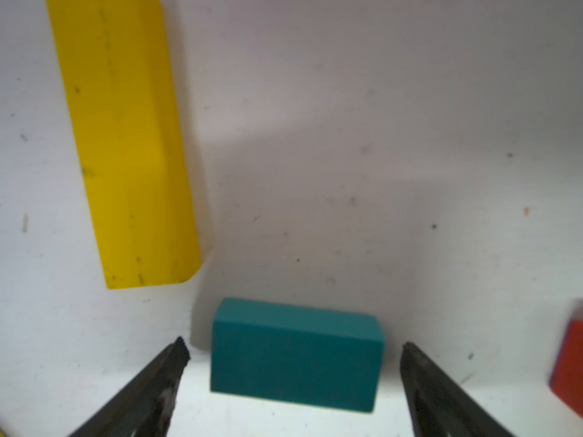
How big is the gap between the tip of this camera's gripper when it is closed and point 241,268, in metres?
0.036

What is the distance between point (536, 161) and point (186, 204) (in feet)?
0.408

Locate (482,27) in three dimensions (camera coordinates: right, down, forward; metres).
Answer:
(0.062, -0.058, 0.081)

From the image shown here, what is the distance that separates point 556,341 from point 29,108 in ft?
0.717

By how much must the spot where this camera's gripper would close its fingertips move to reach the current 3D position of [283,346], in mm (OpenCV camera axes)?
(-1, -8, -8)

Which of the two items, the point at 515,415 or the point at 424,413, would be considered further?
the point at 515,415

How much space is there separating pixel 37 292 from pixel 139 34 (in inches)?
4.15

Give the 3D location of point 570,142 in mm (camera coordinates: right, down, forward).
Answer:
(96, -25, 86)

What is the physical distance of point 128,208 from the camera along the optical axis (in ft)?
0.262

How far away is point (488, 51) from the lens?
8.2 centimetres

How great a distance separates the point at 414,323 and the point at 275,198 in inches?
2.88

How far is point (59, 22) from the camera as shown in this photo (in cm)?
7.1

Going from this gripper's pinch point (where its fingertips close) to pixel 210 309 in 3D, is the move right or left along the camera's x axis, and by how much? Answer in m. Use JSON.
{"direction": "left", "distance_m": 0.032}

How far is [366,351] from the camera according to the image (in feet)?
0.285

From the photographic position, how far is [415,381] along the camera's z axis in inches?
3.37

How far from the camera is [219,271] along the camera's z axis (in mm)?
98

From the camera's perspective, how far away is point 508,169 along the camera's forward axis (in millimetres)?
89

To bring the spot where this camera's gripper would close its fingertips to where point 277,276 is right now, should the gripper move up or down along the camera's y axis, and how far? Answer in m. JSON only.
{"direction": "up", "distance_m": 0.028}

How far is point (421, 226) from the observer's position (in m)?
0.093

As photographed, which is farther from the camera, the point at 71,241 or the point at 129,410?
the point at 71,241

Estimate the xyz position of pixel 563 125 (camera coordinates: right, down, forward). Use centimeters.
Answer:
(9.2, -3.0, 8.5)

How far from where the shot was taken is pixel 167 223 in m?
0.081

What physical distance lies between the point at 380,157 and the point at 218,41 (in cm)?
6.8

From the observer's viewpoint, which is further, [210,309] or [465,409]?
[210,309]

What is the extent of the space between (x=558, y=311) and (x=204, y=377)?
14.5cm
